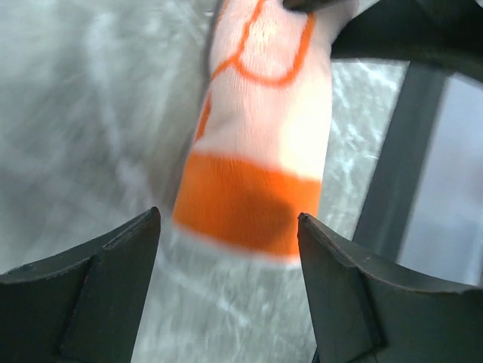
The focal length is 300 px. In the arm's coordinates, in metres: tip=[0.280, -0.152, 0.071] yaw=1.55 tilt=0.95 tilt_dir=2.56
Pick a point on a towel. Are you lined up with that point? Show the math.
Towel: at (253, 168)
Spot straight below the gripper: (228, 218)
Gap right in the image ≈ 0.011 m
Gap up in the image ≈ 0.025 m
Image right, in the arm's axes = (cos(yaw), sin(yaw)) = (cos(1.55), sin(1.55)) = (0.021, 1.000)
Image up, in the arm's axes = (-sin(yaw), cos(yaw)) = (-1.000, 0.021)
Move = gap right × image right + gap up × image up = 0.011 × (0.021, 1.000) + 0.025 × (-1.000, 0.021) = (-0.025, 0.012) m
Goal = tip + move = (0.280, -0.152) + (-0.025, 0.012) = (0.255, -0.140) m
Distance to move = √((-0.025)² + 0.012²) = 0.028 m
Lined up (within 0.02 m)? 0.028 ≥ 0.02, so no
